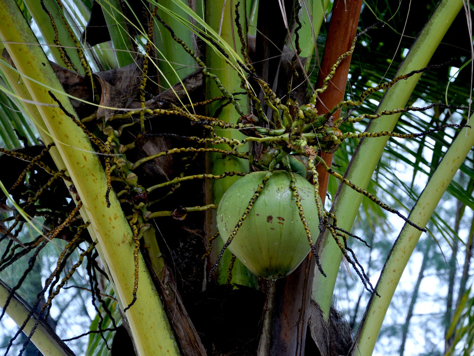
- the young coconut @ 269,222 width, estimated: 0.7 ft
- the young coconut @ 269,222 depth value: 4.5 ft
